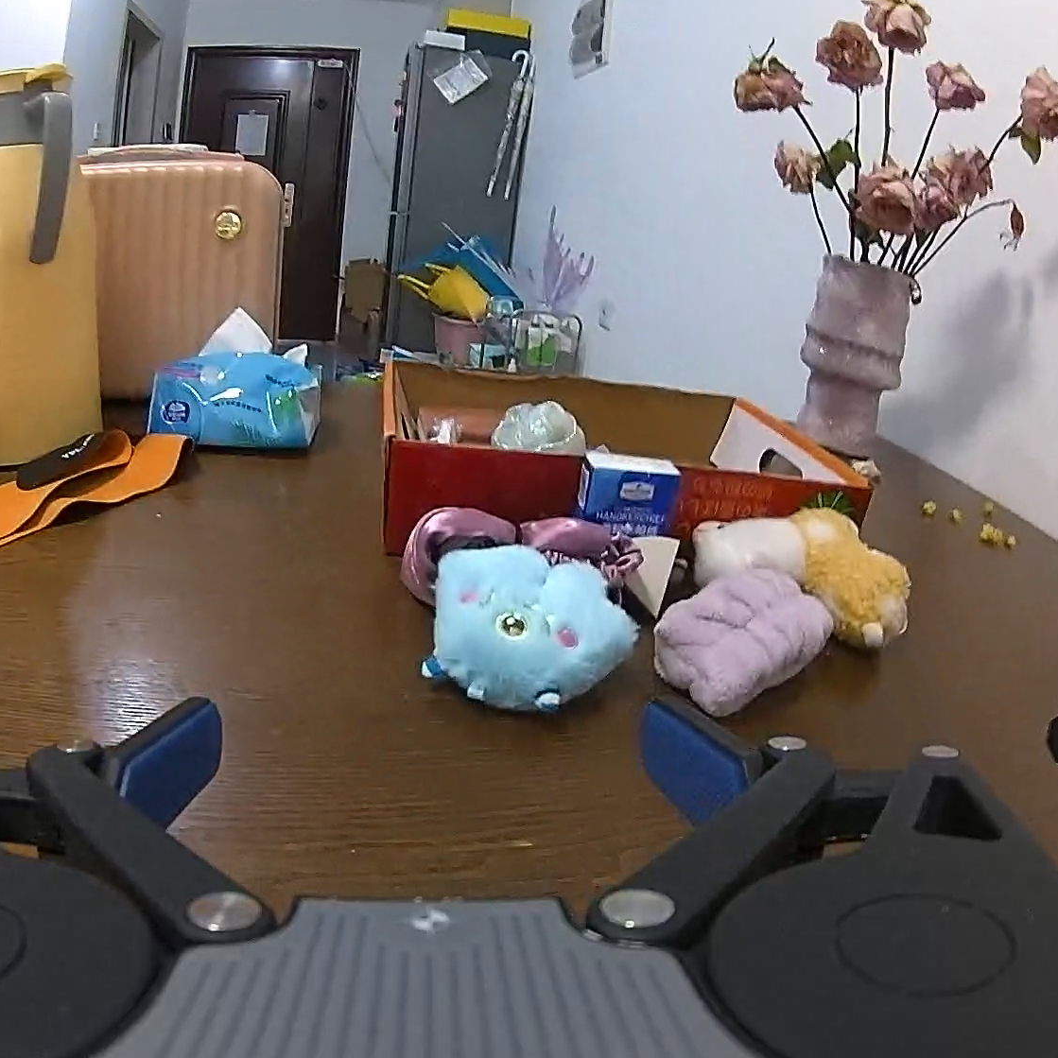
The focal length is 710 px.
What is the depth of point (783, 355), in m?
1.220
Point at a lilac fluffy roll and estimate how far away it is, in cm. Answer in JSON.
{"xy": [745, 639], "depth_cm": 29.7}
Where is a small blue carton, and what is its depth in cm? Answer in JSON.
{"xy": [627, 493], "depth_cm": 37.3}
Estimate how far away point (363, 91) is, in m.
4.105
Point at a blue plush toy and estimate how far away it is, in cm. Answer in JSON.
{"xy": [528, 634], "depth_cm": 28.7}
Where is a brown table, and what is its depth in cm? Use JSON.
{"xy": [268, 620], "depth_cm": 33.8}
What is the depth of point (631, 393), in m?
0.609
